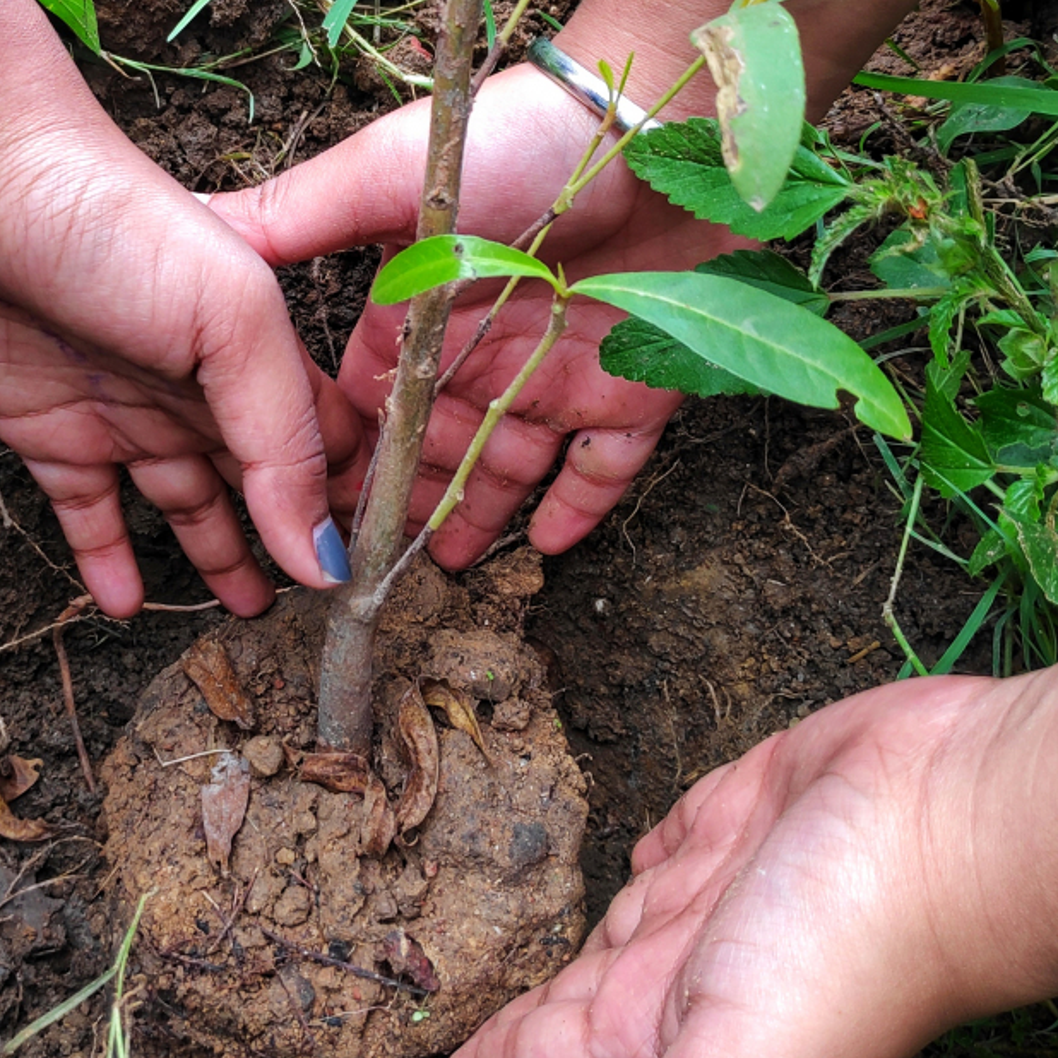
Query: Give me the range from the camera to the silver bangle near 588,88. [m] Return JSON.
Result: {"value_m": 0.383}
